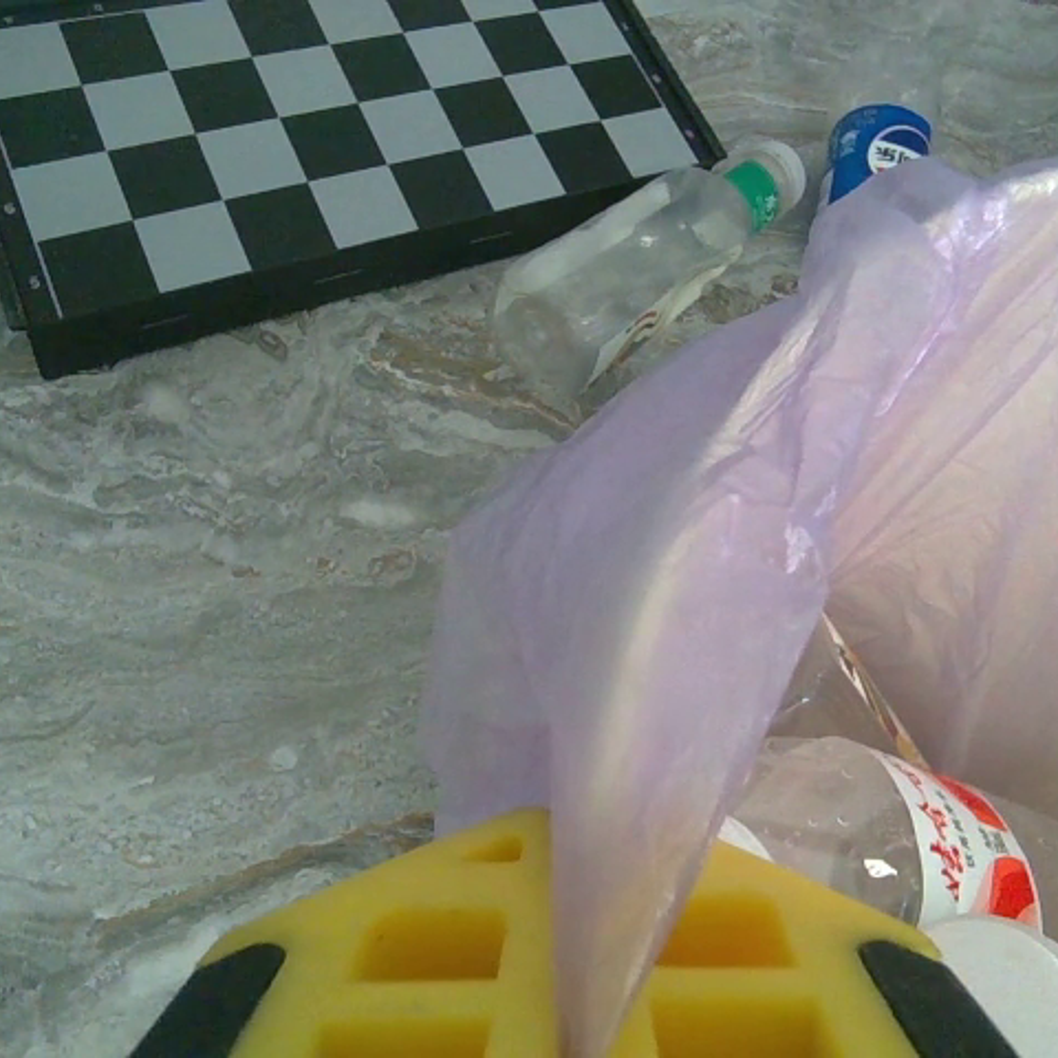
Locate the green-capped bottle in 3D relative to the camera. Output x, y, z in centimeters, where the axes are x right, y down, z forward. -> (4.3, -13.1, 42.0)
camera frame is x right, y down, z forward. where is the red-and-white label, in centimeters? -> (9.6, 7.1, 20.9)
